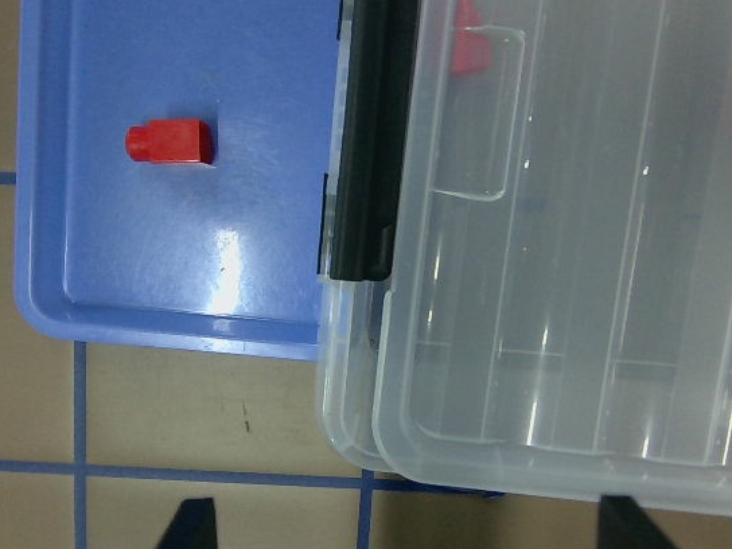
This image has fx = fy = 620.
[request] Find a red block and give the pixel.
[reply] (171, 141)
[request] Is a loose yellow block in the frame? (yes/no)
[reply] no
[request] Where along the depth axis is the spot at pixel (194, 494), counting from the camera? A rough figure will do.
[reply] 52 cm
